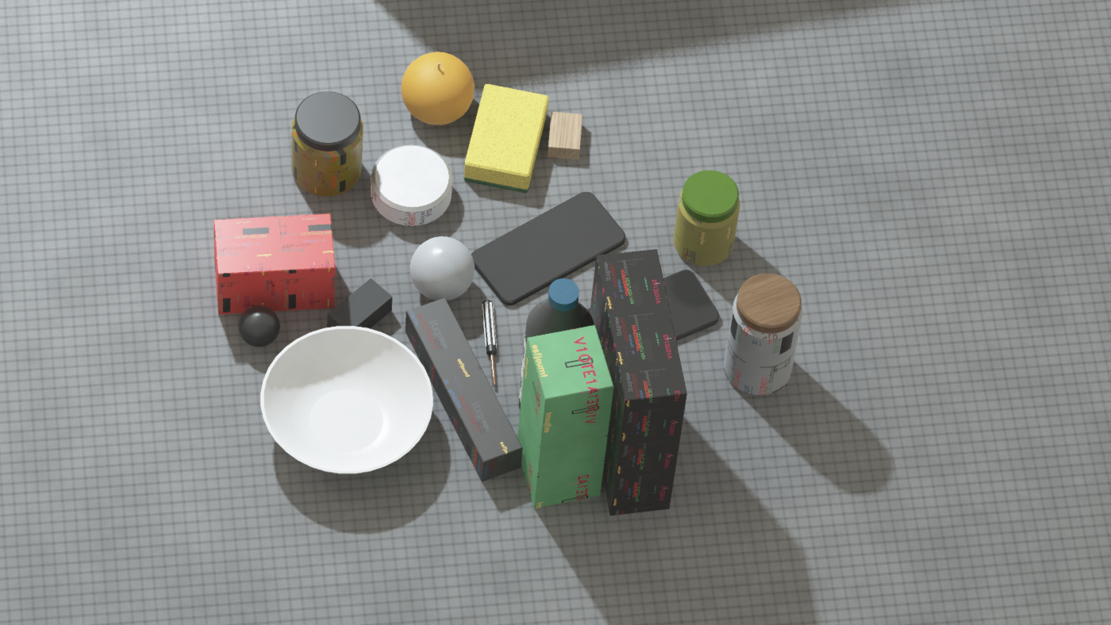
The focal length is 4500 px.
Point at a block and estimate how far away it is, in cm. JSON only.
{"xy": [362, 307], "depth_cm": 462.2}
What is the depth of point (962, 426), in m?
4.62
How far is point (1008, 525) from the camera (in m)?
4.56
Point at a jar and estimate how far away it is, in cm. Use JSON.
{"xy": [327, 143], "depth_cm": 464.3}
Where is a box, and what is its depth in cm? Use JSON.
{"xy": [463, 389], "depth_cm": 456.1}
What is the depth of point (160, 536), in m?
4.50
